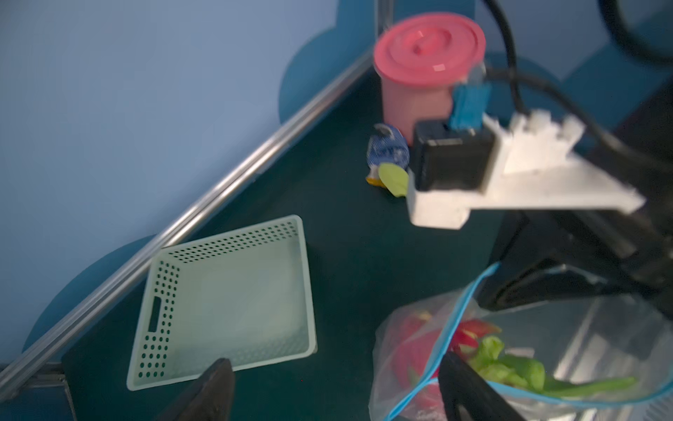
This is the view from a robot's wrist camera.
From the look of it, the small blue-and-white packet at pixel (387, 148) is 57.5 cm from the camera.
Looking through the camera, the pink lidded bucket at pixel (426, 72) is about 44.8 cm away.
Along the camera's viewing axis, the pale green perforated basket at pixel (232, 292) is 50.5 cm out.
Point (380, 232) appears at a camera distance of 52.0 cm.
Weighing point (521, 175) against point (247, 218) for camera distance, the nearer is point (521, 175).
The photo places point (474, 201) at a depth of 11.9 cm.
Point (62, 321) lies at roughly 45.8 cm from the camera.
